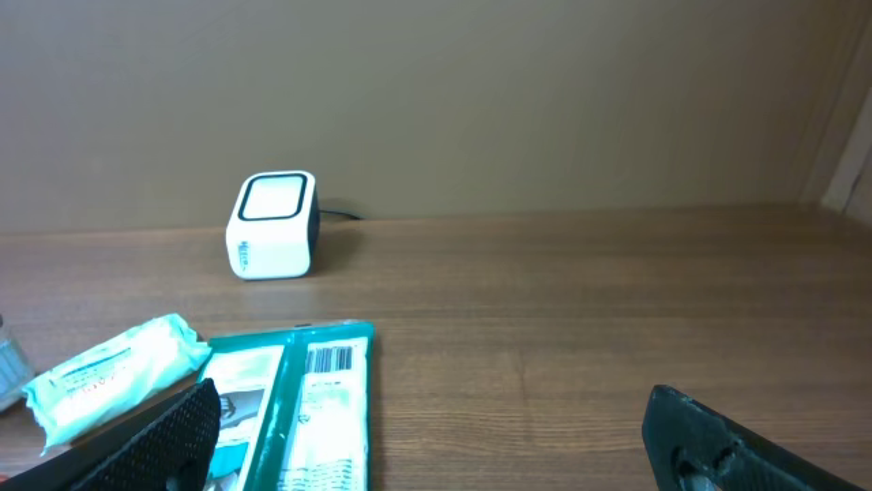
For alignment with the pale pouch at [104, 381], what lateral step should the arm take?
Looks like 242 mm left.
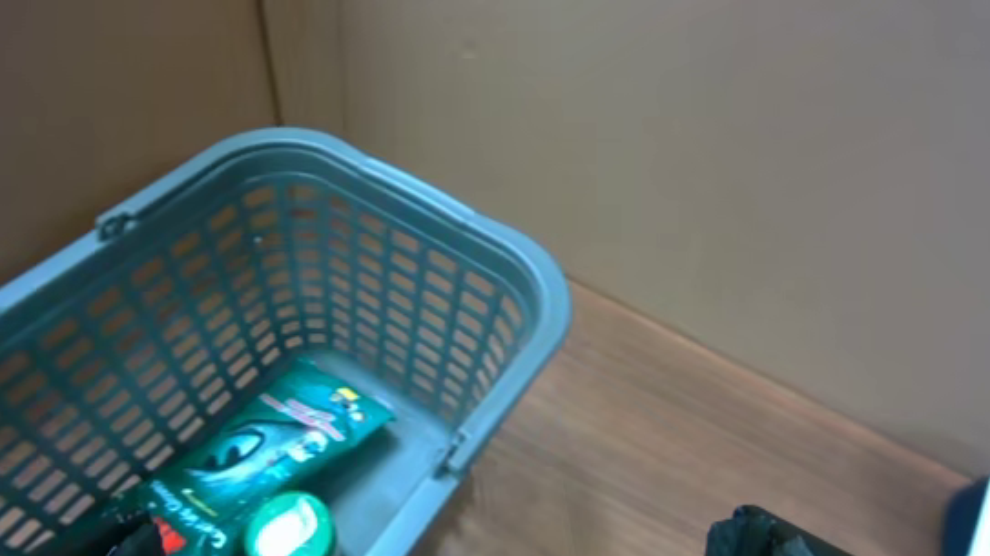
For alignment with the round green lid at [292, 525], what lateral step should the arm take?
Looks like 113 mm left.
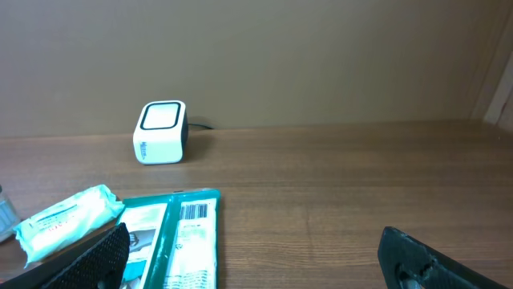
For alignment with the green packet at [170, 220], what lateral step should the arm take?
Looks like 109 mm left.
